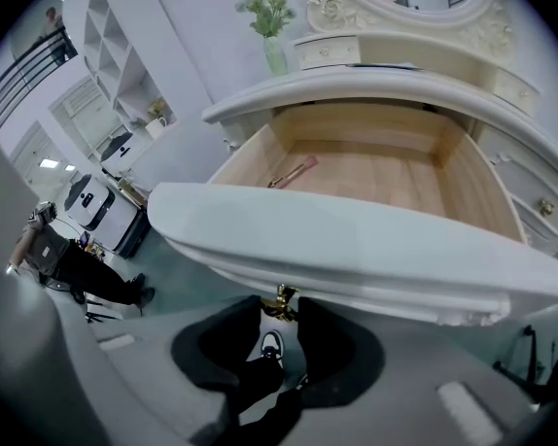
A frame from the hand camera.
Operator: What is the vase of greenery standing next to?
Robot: The ornate white mirror frame
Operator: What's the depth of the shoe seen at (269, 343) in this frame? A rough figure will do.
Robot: Roughly 56 cm from the viewpoint.
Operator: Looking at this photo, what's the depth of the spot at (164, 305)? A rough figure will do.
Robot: 91 cm, roughly.
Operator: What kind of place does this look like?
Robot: An indoor room with white furniture
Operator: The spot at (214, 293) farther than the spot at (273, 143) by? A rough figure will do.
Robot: By about 61 cm.
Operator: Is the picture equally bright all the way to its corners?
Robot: No, the corners are darkened while the middle is brightly lit.
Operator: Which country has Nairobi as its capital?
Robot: Kenya
